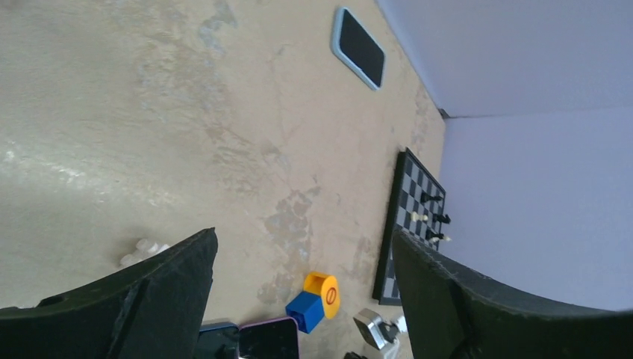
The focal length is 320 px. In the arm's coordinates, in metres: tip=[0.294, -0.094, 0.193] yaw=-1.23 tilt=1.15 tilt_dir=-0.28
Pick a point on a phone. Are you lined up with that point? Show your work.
Phone: pixel (357, 50)
Where the gripper would land if lowered straight down: (129, 210)
Error right in the image ≈ 0.329 m
Error up in the image ≈ 0.233 m
Image right, in the arm's axes = (cos(yaw), sin(yaw)) = (cos(-1.23), sin(-1.23)) = (0.334, -0.942)
Image up, in the arm's axes = (-sin(yaw), cos(yaw)) = (0.942, 0.334)
Move = error right × image right + error up × image up = 0.329 × (0.334, -0.942) + 0.233 × (0.942, 0.334) = (0.329, -0.232) m
Goal = tip + move = (0.294, -0.094) + (0.329, -0.232) = (0.623, -0.326) m
Distance to move = √(0.329² + (-0.232)²) = 0.403 m
Lined up (within 0.02 m)? 0.403 ≥ 0.02, so no
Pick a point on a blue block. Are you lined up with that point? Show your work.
Blue block: pixel (304, 308)
Where the gripper would land if lowered straight down: (129, 210)
Error right in the image ≈ 0.199 m
Error up in the image ≈ -0.138 m
Image right, in the arm's axes = (cos(yaw), sin(yaw)) = (cos(-1.23), sin(-1.23)) = (0.334, -0.942)
Image up, in the arm's axes = (-sin(yaw), cos(yaw)) = (0.942, 0.334)
Move = error right × image right + error up × image up = 0.199 × (0.334, -0.942) + (-0.138) × (0.942, 0.334) = (-0.064, -0.234) m
Goal = tip + move = (0.294, -0.094) + (-0.064, -0.234) = (0.230, -0.328) m
Distance to move = √((-0.064)² + (-0.234)²) = 0.243 m
Lined up (within 0.02 m)? 0.243 ≥ 0.02, so no
